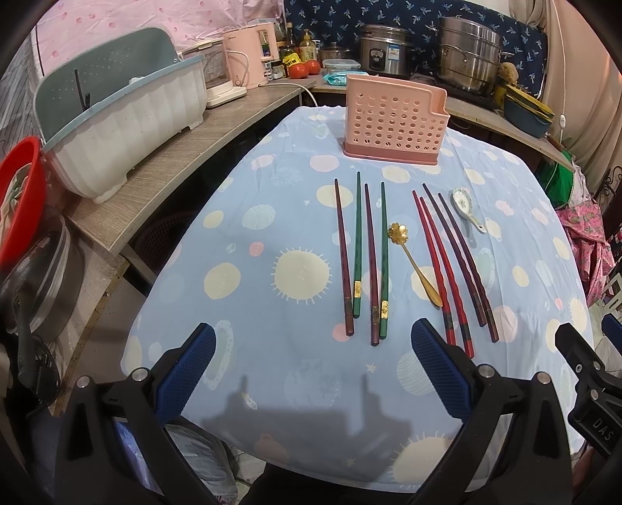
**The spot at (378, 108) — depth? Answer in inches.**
It's about 12.8 inches away.

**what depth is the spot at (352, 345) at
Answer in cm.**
Maybe 21.5 centimetres.

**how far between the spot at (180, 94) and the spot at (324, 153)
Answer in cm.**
~33.8 centimetres

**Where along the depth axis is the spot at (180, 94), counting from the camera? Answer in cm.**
That's 36.5 centimetres.

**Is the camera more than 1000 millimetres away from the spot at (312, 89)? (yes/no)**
No.

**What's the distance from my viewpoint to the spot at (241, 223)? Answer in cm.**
It's 31.7 centimetres away.

